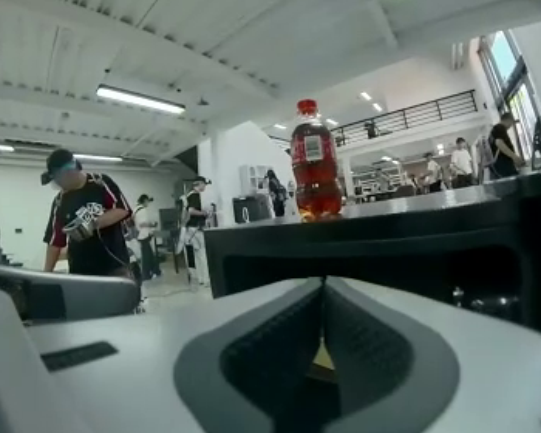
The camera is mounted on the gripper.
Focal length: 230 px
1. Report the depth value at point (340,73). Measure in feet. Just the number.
8.3
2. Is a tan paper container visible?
no
